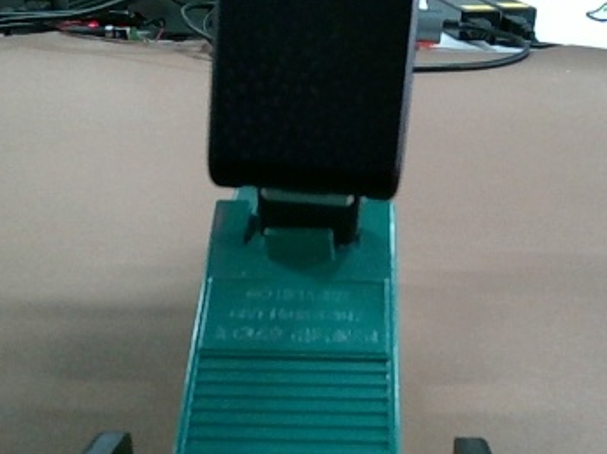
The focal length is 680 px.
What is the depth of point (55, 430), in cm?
17.6
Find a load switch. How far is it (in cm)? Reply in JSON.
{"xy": [290, 414], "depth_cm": 13.8}
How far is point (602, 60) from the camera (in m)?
0.592
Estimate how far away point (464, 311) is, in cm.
23.1
